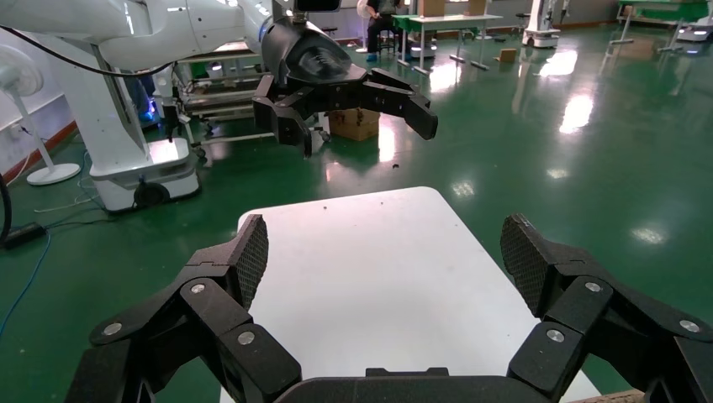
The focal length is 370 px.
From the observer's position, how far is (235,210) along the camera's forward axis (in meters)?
2.235

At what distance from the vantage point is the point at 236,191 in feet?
7.989

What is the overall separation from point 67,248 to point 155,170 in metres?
0.616

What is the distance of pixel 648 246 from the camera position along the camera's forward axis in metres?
1.764

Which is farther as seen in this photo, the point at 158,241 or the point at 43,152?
the point at 43,152

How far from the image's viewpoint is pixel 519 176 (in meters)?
2.381

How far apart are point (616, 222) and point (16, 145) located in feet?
14.385

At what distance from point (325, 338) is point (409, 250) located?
11.80 inches

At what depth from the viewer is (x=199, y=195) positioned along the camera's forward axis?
241.5cm

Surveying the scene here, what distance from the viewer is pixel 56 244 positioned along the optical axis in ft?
6.590

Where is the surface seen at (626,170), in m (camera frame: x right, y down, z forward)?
(1.760, -0.230, 2.387)

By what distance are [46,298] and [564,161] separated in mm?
3065

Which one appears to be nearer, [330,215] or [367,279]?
[367,279]

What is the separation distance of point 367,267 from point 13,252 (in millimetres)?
2200

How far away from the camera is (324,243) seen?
0.897 meters

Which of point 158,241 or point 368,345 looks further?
point 158,241

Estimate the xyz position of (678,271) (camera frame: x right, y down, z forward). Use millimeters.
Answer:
(1424, 294, 1615)

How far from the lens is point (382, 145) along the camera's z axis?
9.609ft

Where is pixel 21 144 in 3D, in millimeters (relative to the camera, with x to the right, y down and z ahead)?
(-2849, -515, 3067)

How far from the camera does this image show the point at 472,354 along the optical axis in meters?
0.624

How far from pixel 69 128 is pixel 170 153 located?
90.74 inches

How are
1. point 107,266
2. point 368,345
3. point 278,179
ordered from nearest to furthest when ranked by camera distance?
point 368,345, point 107,266, point 278,179

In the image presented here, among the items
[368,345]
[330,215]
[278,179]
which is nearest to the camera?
[368,345]
